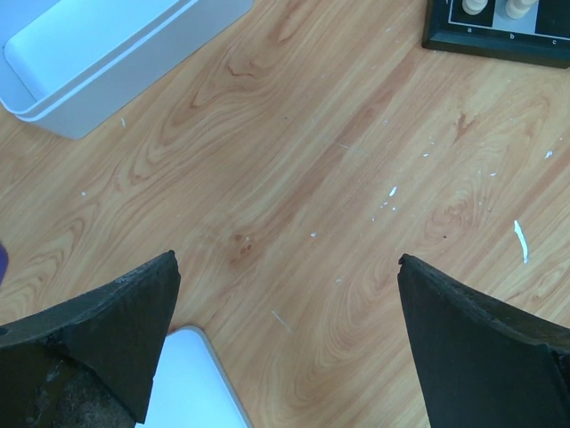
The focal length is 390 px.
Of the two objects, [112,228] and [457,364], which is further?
[112,228]

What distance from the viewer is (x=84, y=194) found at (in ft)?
1.00

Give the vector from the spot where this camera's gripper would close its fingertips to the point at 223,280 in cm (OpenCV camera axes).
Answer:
(-4.9, 3.3, 15.0)

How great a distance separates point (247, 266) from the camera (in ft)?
0.98

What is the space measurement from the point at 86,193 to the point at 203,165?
0.312ft

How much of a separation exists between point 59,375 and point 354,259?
0.802 feet

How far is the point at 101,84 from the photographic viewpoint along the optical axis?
0.27 meters

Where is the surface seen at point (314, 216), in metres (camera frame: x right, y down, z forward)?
(0.023, 0.002, 0.299)

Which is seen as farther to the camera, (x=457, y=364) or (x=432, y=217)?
(x=432, y=217)

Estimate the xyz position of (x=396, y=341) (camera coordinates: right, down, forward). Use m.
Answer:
(0.086, 0.098, 0.293)

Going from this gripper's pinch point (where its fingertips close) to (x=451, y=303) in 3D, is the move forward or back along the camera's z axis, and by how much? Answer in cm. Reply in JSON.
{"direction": "back", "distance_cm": 4.8}

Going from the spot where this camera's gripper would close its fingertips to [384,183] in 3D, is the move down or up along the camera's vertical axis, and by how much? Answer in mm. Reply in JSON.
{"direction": "up", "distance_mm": 43}

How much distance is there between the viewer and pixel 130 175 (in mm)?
305

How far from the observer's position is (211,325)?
0.30 metres

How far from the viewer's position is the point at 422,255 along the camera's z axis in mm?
295

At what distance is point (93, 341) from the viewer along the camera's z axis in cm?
8.4

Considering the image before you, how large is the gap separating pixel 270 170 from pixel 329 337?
137mm

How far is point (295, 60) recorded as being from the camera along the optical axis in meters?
0.30

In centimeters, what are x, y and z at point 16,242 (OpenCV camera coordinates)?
(-21.2, 2.3, 30.5)

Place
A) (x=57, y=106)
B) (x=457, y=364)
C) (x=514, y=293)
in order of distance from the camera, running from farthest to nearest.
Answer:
(x=514, y=293)
(x=57, y=106)
(x=457, y=364)

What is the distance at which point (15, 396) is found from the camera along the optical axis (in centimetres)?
6.1

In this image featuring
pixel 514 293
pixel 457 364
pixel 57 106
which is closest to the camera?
pixel 457 364

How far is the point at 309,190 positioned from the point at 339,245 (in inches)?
1.92

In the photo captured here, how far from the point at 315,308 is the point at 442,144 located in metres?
0.16

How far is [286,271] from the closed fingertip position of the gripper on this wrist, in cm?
15.1

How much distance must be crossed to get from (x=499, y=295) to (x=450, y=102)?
6.07 inches
